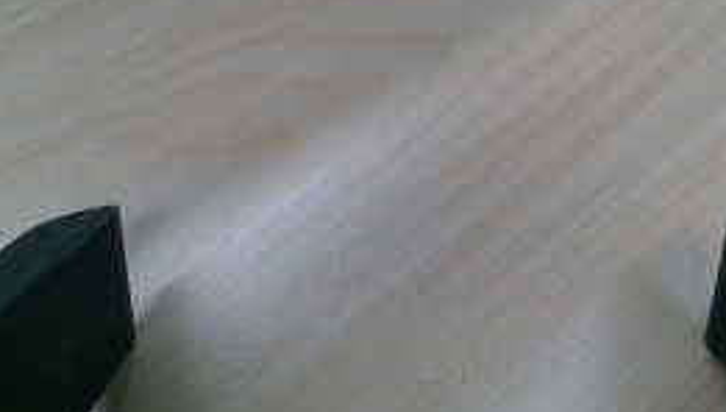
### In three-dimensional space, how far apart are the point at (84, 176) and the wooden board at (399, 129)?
7.7 centimeters

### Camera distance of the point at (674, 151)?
14.7 centimeters

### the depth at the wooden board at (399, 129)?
15.0 centimeters

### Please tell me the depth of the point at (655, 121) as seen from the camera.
15.1 centimeters

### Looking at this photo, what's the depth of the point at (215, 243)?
13.7 centimeters

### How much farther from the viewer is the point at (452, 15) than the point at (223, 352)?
4.0 centimeters

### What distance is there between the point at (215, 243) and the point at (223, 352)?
2.5 centimeters

